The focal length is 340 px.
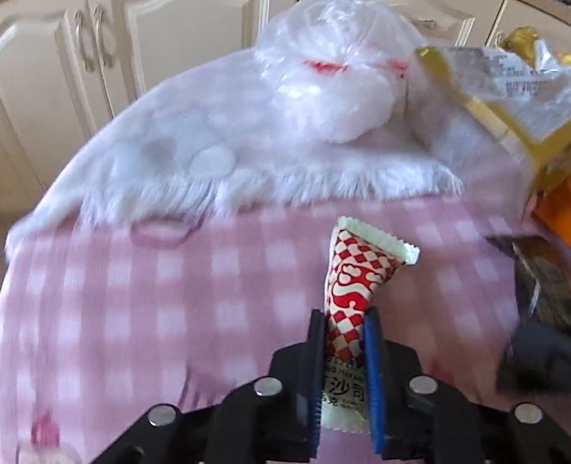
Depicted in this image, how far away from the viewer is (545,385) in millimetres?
98

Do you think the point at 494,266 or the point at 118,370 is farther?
the point at 494,266

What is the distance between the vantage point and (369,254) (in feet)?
0.450

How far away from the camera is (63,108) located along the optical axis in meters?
0.653

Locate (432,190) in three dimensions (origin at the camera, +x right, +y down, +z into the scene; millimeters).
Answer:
(79, -23, 175)

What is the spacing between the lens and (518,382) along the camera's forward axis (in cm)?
10.9

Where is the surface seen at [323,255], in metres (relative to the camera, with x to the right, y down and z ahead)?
(0.016, 0.010, 0.149)

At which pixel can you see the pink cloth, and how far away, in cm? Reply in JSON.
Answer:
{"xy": [158, 284], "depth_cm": 13.7}

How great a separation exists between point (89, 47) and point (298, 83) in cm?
63.5

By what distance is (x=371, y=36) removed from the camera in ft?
0.604

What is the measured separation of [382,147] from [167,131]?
128 mm

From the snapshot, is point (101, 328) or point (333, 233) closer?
point (101, 328)

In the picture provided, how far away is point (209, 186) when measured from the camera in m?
0.165

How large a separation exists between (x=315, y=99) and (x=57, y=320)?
16.4 cm

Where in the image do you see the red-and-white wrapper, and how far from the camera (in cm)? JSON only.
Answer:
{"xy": [360, 284], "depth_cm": 12.7}

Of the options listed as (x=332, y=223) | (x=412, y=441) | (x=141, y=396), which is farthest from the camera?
(x=332, y=223)

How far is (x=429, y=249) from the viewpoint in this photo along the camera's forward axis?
0.503 ft

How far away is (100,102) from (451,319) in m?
0.794

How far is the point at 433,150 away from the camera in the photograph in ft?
0.600
